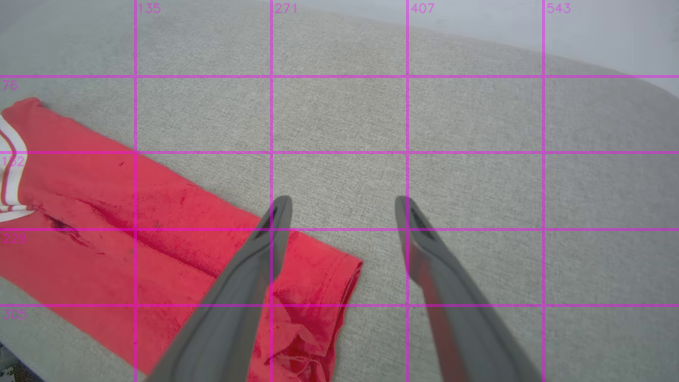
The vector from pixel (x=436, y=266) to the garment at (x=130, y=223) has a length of 10in.
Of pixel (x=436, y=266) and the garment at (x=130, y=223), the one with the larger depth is the garment at (x=130, y=223).
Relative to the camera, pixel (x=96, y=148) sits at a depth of 10in.
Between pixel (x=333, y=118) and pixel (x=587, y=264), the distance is 9in.
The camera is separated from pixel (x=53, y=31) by 16in.
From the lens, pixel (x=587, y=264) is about 8in away.
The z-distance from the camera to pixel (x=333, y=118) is 10in.
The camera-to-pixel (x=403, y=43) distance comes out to 13in.
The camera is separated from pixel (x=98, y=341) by 7in.
